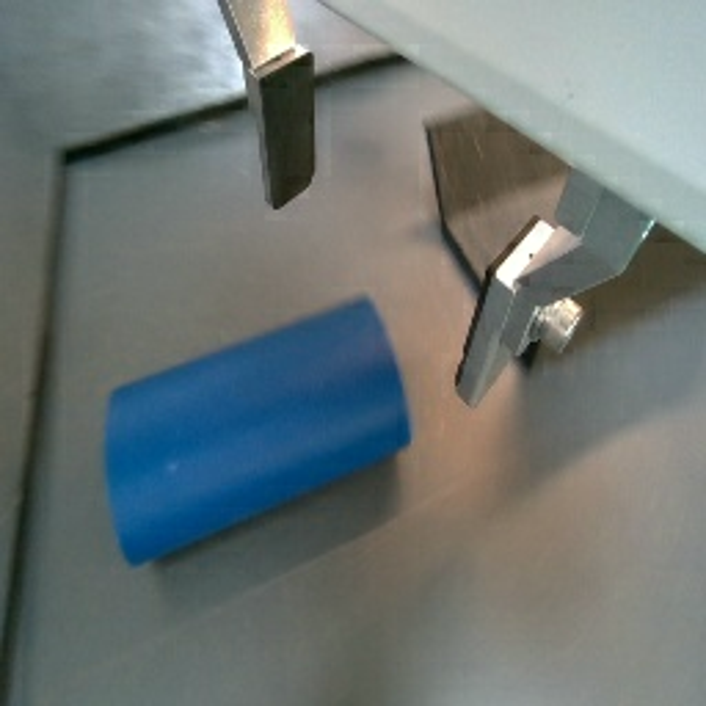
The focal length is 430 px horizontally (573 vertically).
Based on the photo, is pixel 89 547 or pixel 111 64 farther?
pixel 111 64

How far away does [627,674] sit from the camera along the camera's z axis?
0.439 feet

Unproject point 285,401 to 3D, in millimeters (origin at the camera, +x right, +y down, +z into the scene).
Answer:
(-20, 11, 146)

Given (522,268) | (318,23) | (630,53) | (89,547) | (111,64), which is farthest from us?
(318,23)

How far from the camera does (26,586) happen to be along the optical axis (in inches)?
6.06

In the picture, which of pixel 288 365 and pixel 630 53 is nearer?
pixel 630 53

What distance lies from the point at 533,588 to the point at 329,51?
29.2 cm

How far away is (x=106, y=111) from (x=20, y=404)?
0.574 ft

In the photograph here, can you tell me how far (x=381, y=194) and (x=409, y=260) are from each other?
0.046 metres

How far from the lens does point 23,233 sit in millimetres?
224

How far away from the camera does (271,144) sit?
0.495 ft

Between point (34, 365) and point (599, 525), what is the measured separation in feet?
0.790

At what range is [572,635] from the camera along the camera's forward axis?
0.457 ft

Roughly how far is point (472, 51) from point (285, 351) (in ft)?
0.334

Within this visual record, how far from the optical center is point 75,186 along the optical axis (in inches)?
10.82

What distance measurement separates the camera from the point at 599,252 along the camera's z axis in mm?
91

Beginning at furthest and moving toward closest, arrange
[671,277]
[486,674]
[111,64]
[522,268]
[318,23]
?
[318,23], [111,64], [671,277], [486,674], [522,268]

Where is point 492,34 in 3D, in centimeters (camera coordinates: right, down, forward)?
(2.3, -3.7, 6.6)

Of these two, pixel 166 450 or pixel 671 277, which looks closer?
pixel 166 450

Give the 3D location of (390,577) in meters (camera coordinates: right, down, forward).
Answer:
(0.016, 0.058, 0.151)

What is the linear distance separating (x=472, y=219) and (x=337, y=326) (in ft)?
0.367

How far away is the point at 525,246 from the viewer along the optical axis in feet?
0.365

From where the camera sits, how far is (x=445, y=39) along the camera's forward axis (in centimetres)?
7.1
